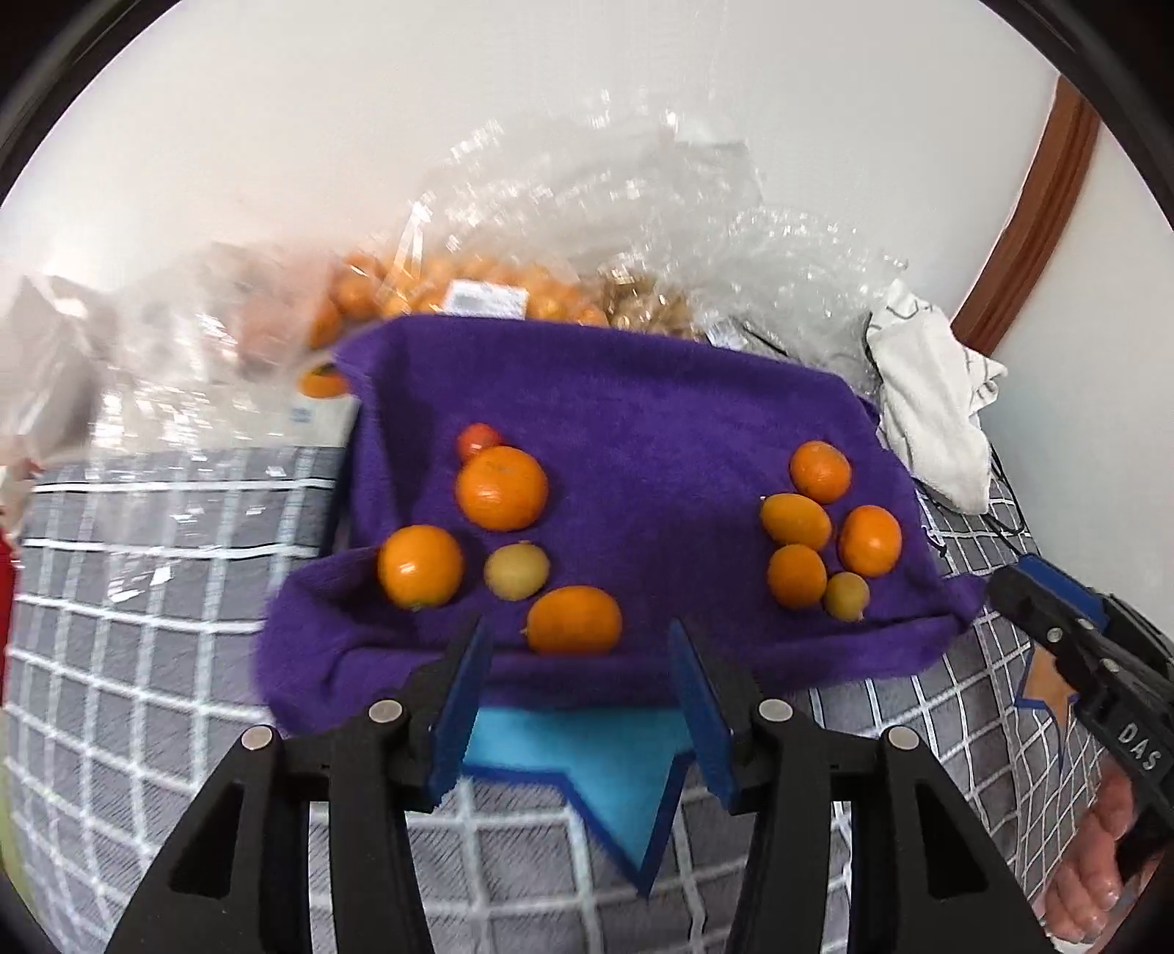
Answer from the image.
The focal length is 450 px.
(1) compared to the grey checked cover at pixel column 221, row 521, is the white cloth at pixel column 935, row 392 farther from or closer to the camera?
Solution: farther
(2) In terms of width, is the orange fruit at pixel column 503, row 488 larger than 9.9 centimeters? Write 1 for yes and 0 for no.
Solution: 0
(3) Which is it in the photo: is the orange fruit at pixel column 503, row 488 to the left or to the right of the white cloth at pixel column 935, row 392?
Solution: left
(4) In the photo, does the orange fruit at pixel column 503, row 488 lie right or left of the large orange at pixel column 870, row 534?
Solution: left
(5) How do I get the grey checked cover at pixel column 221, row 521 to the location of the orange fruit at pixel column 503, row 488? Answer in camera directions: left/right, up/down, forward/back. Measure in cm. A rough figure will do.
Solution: right: 15; up: 2; forward: 1
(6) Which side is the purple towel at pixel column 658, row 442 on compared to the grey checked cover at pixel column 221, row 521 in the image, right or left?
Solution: right
